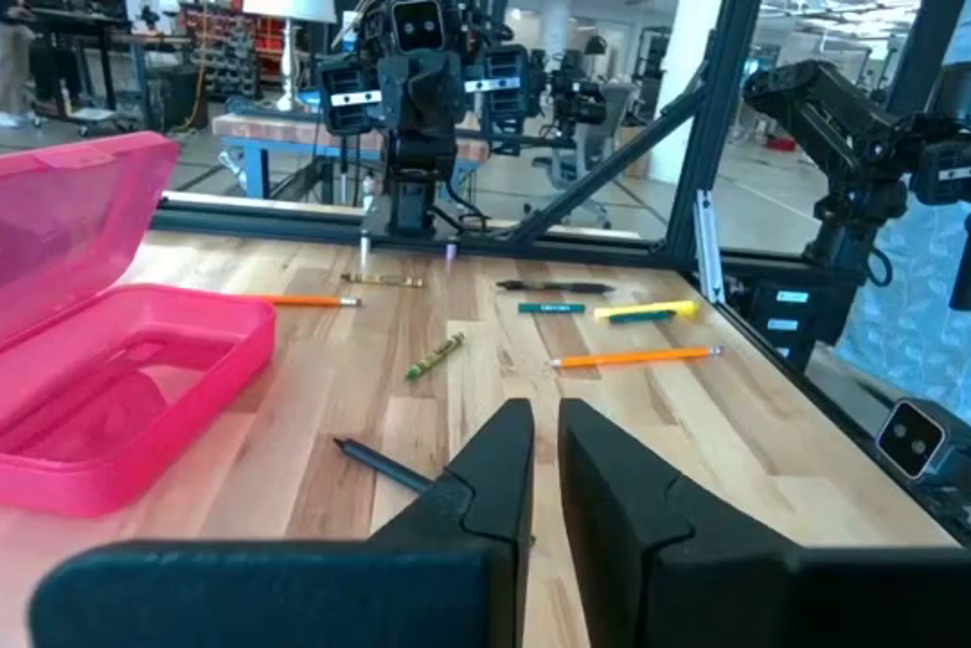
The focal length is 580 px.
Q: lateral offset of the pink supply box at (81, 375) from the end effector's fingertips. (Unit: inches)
Left by 12.1 inches
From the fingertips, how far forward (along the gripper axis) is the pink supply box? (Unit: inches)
10.8 inches
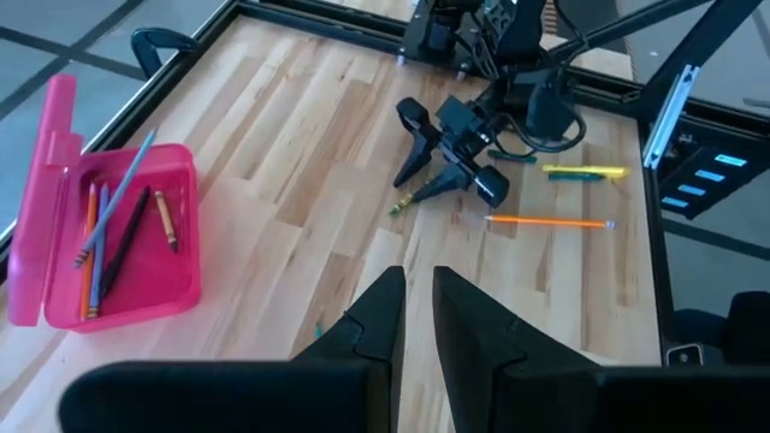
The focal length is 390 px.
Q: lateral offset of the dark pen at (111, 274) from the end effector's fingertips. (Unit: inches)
Left by 12.4 inches
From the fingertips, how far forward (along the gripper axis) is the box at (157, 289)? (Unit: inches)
11.0 inches
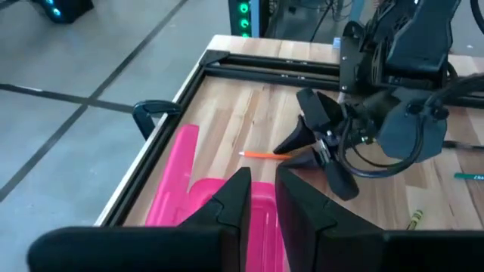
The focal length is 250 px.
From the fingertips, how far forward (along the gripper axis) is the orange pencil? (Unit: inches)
11.9 inches
